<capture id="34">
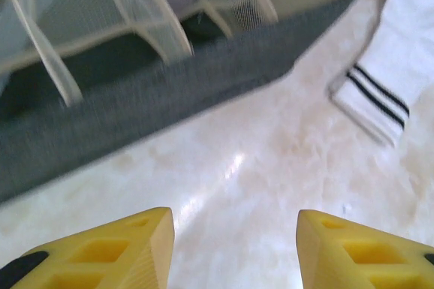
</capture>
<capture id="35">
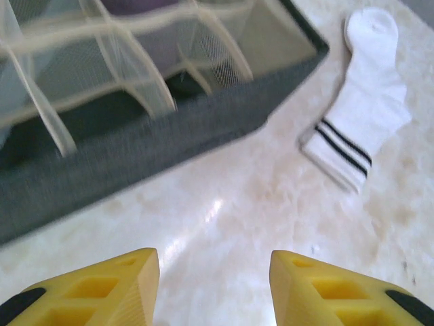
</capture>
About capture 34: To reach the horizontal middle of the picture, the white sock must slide left.
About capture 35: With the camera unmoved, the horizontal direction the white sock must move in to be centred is left.
